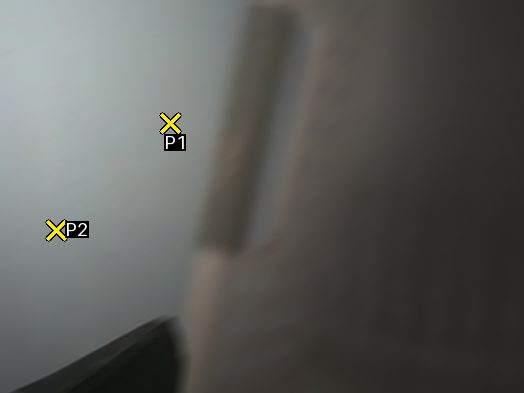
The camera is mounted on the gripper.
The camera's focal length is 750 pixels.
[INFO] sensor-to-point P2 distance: 37 cm
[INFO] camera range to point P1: 35 cm
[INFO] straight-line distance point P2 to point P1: 8 cm
